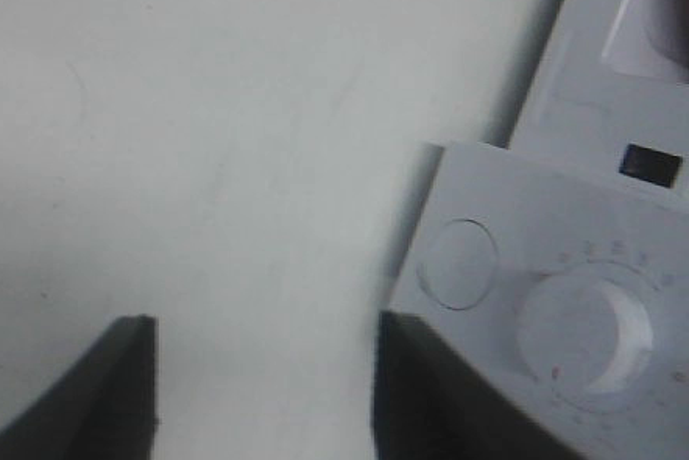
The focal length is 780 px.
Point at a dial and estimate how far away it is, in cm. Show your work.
Pixel: (586, 332)
Edge pixels: (548, 379), (618, 286)
Apparent size = sqrt((618 - 548)^2 + (379 - 286)^2) = 116 px
True size ≈ 3.7 cm
Distance from the camera = focal length * true size / apparent size = 780 * 3.7 / 116 = 24.9 cm
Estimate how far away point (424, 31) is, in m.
0.33
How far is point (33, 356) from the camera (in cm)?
27.7
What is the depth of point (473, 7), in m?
0.34
